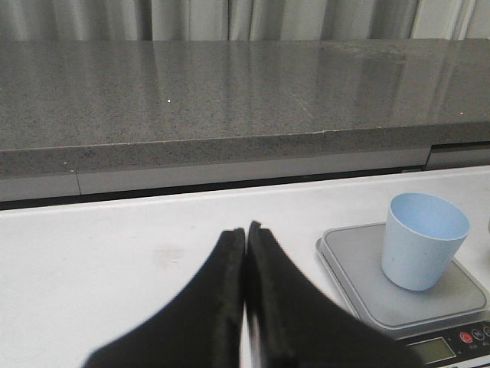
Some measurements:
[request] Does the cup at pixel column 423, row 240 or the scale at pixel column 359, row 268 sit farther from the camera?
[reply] scale
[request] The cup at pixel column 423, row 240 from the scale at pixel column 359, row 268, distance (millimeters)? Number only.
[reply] 93
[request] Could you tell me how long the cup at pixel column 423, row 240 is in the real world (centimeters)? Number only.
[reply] 10.0
